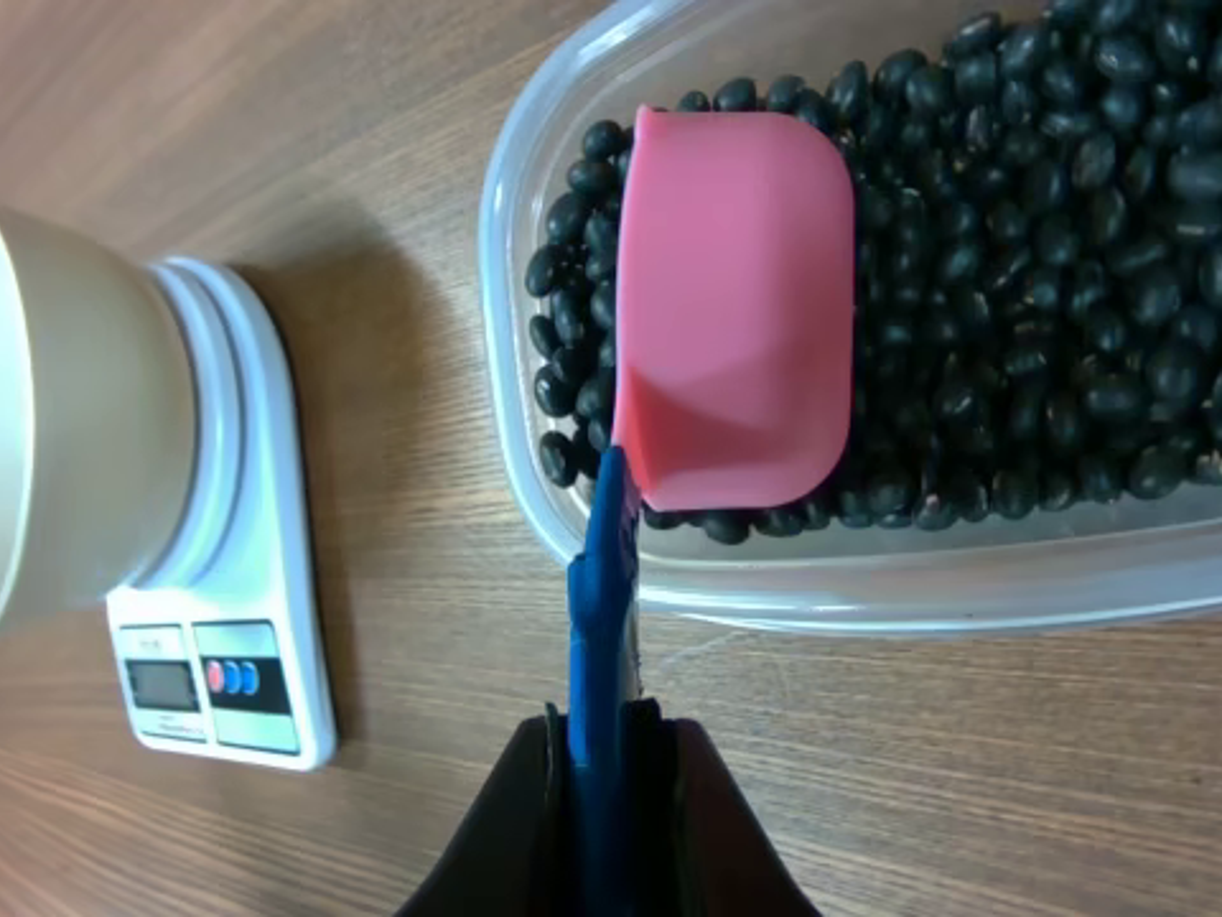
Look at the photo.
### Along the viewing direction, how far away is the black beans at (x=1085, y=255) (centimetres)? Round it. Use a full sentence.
The black beans at (x=1085, y=255) lies at roughly 15cm from the camera.

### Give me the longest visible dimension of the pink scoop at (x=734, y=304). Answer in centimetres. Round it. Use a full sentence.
The span of the pink scoop at (x=734, y=304) along its longest direction is 7cm.

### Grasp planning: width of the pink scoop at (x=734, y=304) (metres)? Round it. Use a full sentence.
The width of the pink scoop at (x=734, y=304) is 0.04m.

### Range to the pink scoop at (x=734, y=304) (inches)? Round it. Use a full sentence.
The camera sees the pink scoop at (x=734, y=304) at a depth of 5in.

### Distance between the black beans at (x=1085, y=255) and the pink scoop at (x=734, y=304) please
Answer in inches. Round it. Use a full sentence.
A string stretched from the black beans at (x=1085, y=255) to the pink scoop at (x=734, y=304) would measure 3in.

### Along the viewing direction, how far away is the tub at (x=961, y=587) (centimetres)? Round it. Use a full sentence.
From where the picture was taken, the tub at (x=961, y=587) is about 13cm away.

